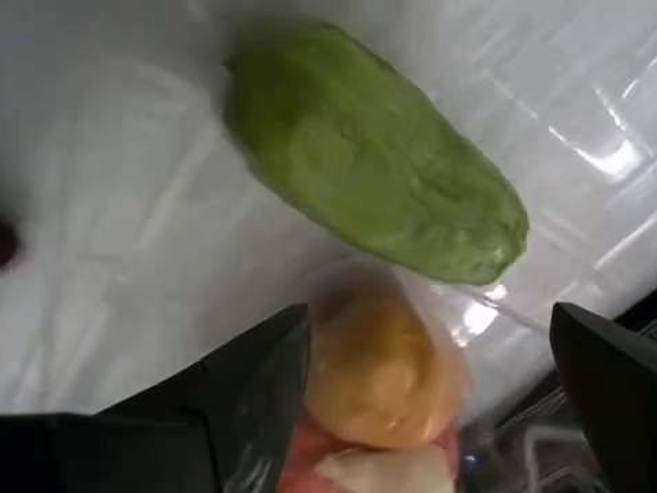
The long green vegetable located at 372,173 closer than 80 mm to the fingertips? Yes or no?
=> yes
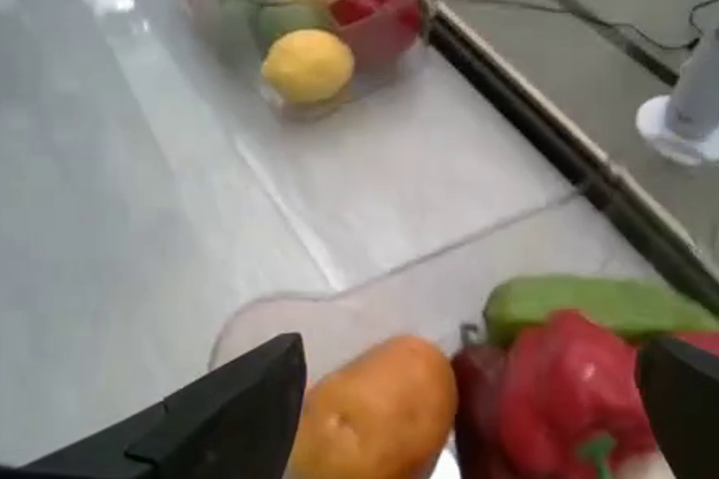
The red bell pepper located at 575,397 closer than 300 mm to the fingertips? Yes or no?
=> yes
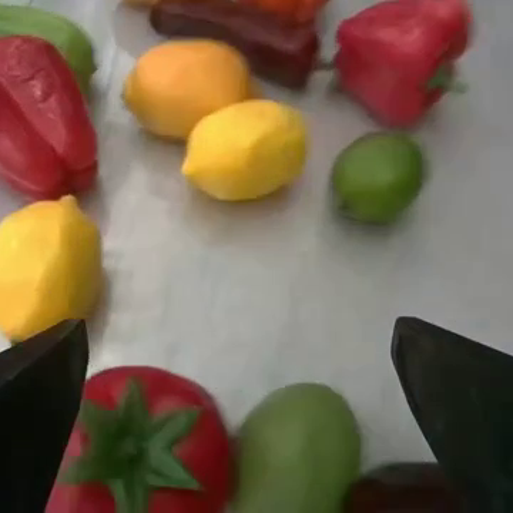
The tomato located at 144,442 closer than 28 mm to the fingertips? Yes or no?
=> no
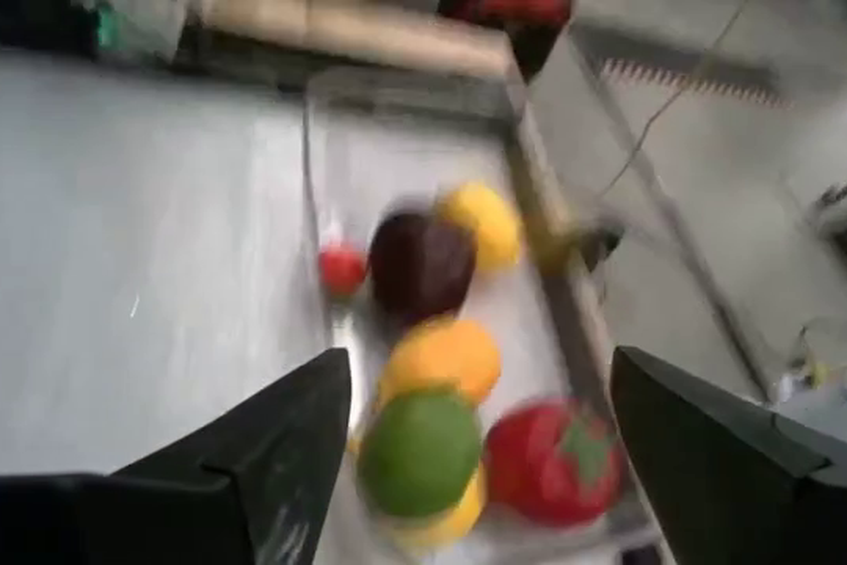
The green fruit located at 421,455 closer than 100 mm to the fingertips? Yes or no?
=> no
